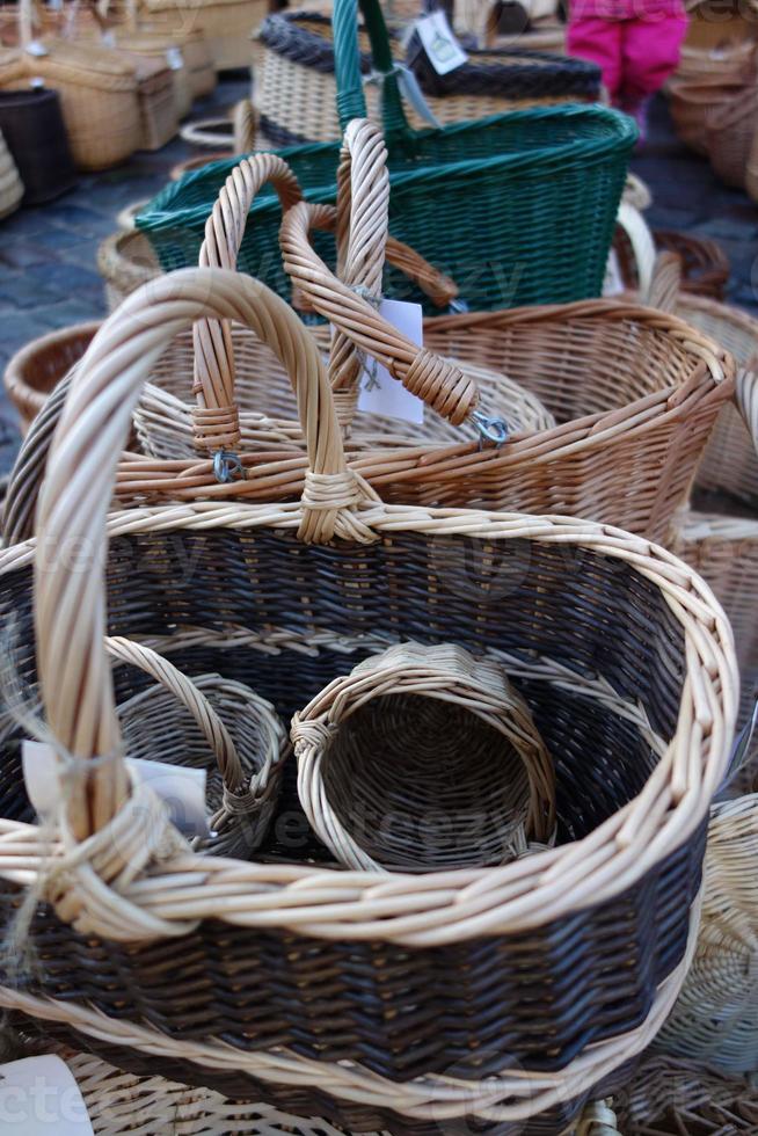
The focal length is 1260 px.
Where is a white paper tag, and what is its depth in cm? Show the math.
Position in the image: (150, 772)
Edge pixels: (24, 772), (202, 796)
Span in the image = sqrt((202 - 24)^2 + (796 - 772)^2) = 180 px
Physical span ≈ 8.6 cm
Depth = focal length * physical span / span in the image = 1260 * 8.6 / 180 = 60.2 cm
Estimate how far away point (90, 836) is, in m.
0.538
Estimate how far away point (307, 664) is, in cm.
85.2
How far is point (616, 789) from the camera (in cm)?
76.9
